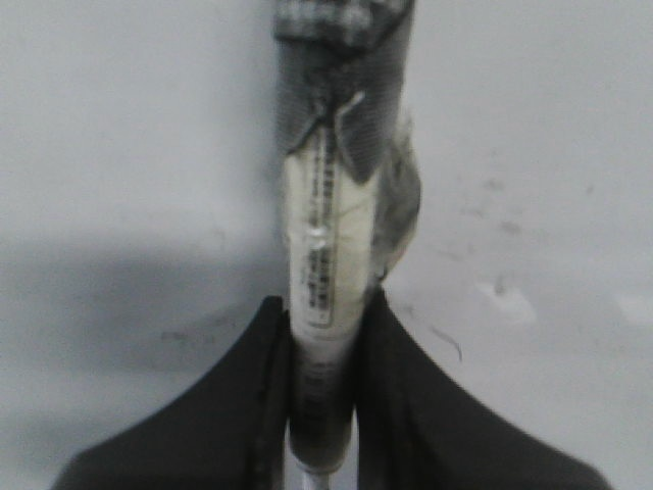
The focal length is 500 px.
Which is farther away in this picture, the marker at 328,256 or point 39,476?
point 39,476
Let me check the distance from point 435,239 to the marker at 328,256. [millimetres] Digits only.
36
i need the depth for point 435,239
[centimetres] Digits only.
11.7
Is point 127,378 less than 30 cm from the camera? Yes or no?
Yes.
